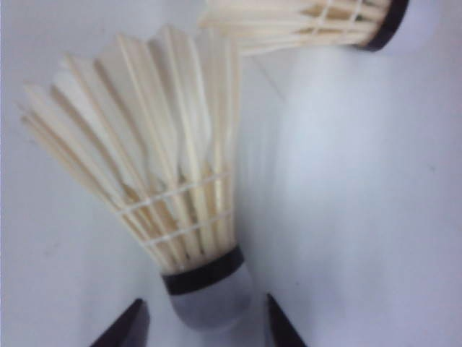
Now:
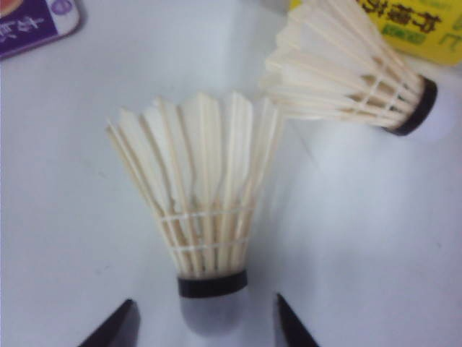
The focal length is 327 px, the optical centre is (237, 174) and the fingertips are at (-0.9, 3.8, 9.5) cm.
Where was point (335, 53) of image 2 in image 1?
out of view
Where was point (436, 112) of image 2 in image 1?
[412, 13]
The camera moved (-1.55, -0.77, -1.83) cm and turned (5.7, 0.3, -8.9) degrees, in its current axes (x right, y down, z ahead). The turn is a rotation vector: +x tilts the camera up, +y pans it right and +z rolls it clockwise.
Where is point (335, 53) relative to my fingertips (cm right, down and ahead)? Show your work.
Same point in image 1: out of view, so can't triangulate
Depth by eye ≈ 11.2 cm
Right of the camera = (x - centre x) · depth / focal length = (335 - 237) · 11.2 / 327 = 3.4 cm
Down from the camera = (y - centre y) · depth / focal length = (53 - 174) · 11.2 / 327 = -4.1 cm
From the fingertips = (right, down, depth) - fingertips = (3.4, -4.1, 11.2) - (-0.9, 3.8, 9.5) = (4.3, -7.9, 1.7) cm
Would closing now pinch that exact spot? no
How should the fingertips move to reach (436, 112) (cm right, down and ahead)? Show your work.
Same point in image 1: (412, 13)
Lens distortion: small
Without the rotation = (412, 13) rotated by (-5.7, -0.3, 8.9) degrees = (423, 79)
Parallax in y = 79 - 112 = -33 px
Pixels from centre = 79 - 174 = -95 px
Depth = (focal length · move down - pixels from centre · move ahead) / parallax = (327 · (-0.77) - (-95) · (-1.83)) / (-33) = (-251.79 - 173.85) / (-33) = -425.64 / (-33) = 12.9 cm
Right of the camera = (x - centre x) · depth / focal length = (436 - 237) · 12.9 / 327 = 7.9 cm
Down from the camera = (y - centre y) · depth / focal length = (112 - 174) · 12.9 / 327 = -2.4 cm
From the fingertips = (right, down, depth) - fingertips = (7.9, -2.4, 12.9) - (-0.9, 3.8, 9.5) = (8.8, -6.2, 3.4) cm
Would closing now pinch that exact spot? no
